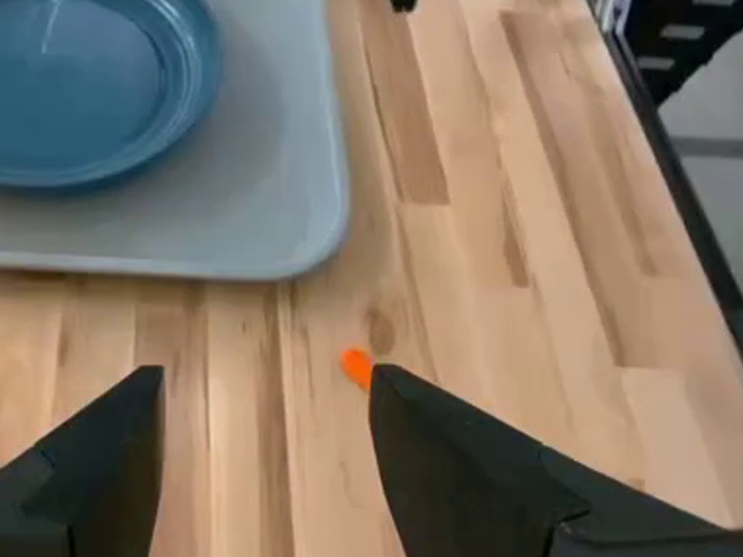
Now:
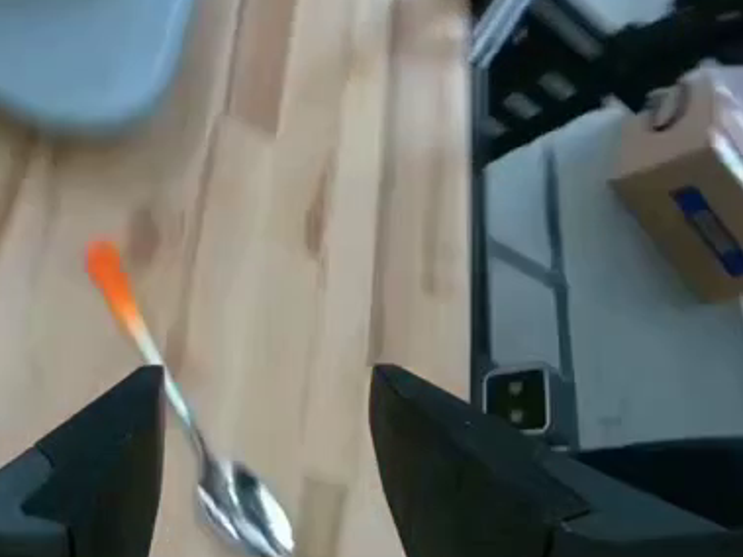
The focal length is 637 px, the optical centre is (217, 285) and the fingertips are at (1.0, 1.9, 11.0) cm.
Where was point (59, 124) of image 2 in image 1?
[286, 274]
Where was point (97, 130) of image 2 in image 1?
[314, 264]
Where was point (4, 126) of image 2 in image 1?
[251, 290]
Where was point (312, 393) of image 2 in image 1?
[572, 407]
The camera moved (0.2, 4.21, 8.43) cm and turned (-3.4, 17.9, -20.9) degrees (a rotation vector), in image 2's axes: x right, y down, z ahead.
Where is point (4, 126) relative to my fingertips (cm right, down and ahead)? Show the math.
Match in image 1: (251, 290)
Lens distortion: small
Corrected for the turn = (251, 290) rotated by (3.4, -17.9, 20.9) degrees = (55, 227)
Disparity in y = 227 - 126 = 101 px
Pixels from centre = 227 - 285 = -58 px
Depth = (focal length · move down - pixels from centre · move ahead) / disparity = (637 · 4.21 - (-58) · 8.43) / 101 = (2681.77 - (-488.94)) / 101 = 3170.71 / 101 = 31.4 cm
Right of the camera = (x - centre x) · depth / focal length = (4 - 217) · 31.4 / 637 = -10.5 cm
Down from the camera = (y - centre y) · depth / focal length = (126 - 285) · 31.4 / 637 = -7.8 cm
From the fingertips = (right, down, depth) - fingertips = (-10.5, -7.8, 31.4) - (1.0, 1.9, 11.0) = (-11.5, -9.7, 20.4) cm
Would closing now pinch that exact spot? no
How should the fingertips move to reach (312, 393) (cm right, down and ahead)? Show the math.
Match in image 1: (572, 407)
Lens distortion: small, but the parallax is too slight for a reliable depth
Depth ≈ 35.7 cm
Right of the camera = (x - centre x) · depth / focal length = (312 - 217) · 35.7 / 637 = 5.3 cm
Down from the camera = (y - centre y) · depth / focal length = (393 - 285) · 35.7 / 637 = 6.1 cm
From the fingertips = (right, down, depth) - fingertips = (5.3, 6.1, 35.7) - (1.0, 1.9, 11.0) = (4.3, 4.2, 24.7) cm
Would closing now pinch that exact spot? no
